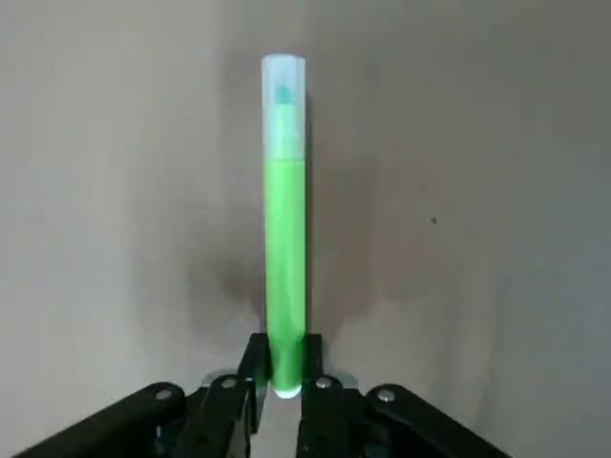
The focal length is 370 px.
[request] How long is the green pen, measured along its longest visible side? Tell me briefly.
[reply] It measures roughly 124 millimetres.
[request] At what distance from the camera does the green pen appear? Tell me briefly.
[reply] Its depth is about 131 millimetres.
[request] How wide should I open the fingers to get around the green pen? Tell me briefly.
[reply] 15 millimetres or so.
